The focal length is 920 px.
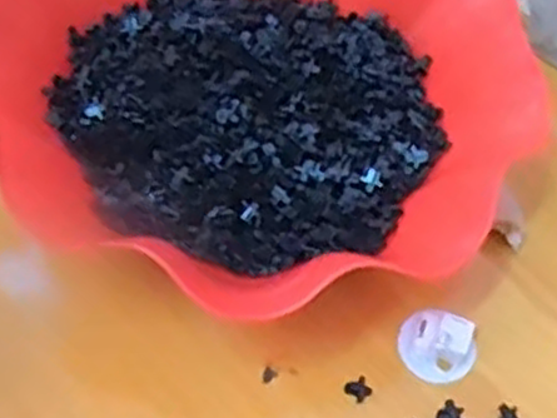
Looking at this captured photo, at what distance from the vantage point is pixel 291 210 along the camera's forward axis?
384 mm

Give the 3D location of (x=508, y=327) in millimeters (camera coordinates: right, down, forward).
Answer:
(98, 50, 384)

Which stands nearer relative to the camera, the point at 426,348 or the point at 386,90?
the point at 426,348

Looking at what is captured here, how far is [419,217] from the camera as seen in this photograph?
0.370m

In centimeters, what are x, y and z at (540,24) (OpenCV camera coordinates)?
(12.8, -8.9, 44.7)

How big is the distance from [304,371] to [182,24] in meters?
0.156

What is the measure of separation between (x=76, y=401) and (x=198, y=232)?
8.4 centimetres

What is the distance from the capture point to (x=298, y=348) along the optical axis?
0.368m

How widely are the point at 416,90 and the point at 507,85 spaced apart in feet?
0.147

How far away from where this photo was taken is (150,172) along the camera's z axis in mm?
376

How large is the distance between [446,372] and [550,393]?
4.4 centimetres

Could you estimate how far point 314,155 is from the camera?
1.310 feet

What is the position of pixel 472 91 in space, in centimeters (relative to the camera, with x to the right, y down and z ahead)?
(8.4, -5.0, 39.5)

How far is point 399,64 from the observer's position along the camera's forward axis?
41.4cm

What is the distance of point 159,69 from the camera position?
0.387 m

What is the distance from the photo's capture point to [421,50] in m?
0.420

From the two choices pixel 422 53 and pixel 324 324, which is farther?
pixel 422 53

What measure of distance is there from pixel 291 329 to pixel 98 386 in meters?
0.081

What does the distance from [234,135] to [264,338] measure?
8.6cm

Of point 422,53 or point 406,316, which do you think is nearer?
point 406,316

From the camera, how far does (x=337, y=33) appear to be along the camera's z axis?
414 mm
